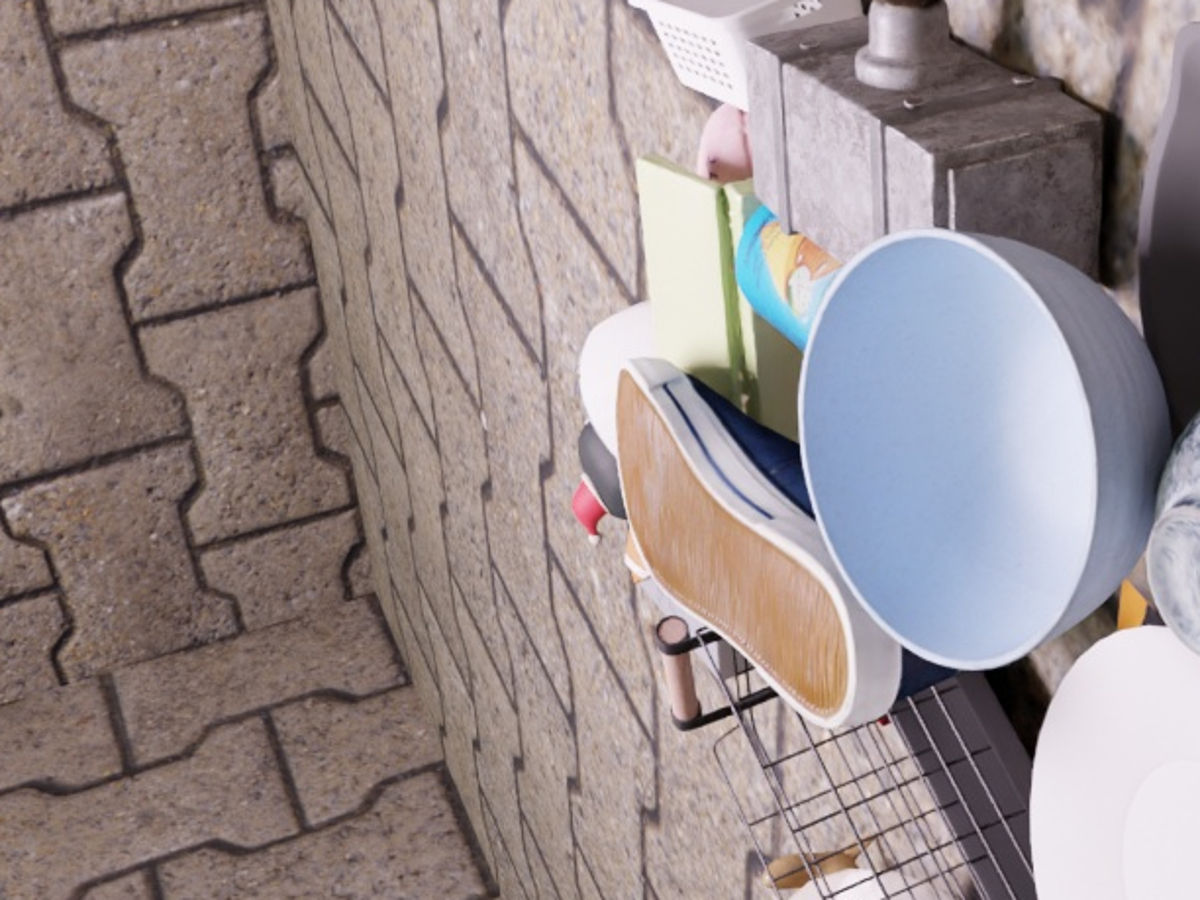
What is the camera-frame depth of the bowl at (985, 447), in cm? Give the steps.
Edge pixels: (985, 236), (985, 670)
Actual size across the view ≈ 15.0 cm
Apparent size = 670 − 236 = 434 px
Focal length ≈ 1800 px
Distance from the camera = focal length × actual size ÷ apparent size = 1800 × 15.0 ÷ 434 = 62.2 cm
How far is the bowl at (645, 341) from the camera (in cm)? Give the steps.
Edge pixels: (596, 434), (724, 336)
Actual size across the view ≈ 9.5 cm
Apparent size = √((724 − 596)² + (434 − 336)²) = 161 px
Distance from the camera = focal length × actual size ÷ apparent size = 1800 × 9.5 ÷ 161 = 106.2 cm
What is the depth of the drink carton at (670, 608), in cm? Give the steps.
Edge pixels: (624, 545), (741, 676)
Actual size across the view ≈ 11.5 cm
Apparent size = √((741 − 624)² + (676 − 545)²) = 176 px
Distance from the camera = focal length × actual size ÷ apparent size = 1800 × 11.5 ÷ 176 = 117.6 cm
